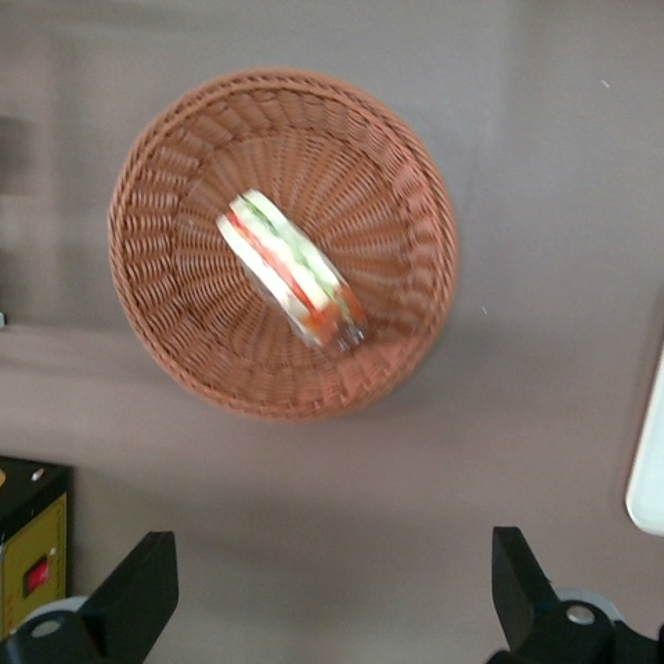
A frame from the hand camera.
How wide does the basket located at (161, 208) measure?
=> 29.1 centimeters
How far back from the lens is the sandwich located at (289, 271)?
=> 40.9 centimeters
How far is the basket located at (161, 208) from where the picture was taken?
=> 47.6 centimeters
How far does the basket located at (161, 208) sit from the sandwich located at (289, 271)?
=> 15.6 centimeters
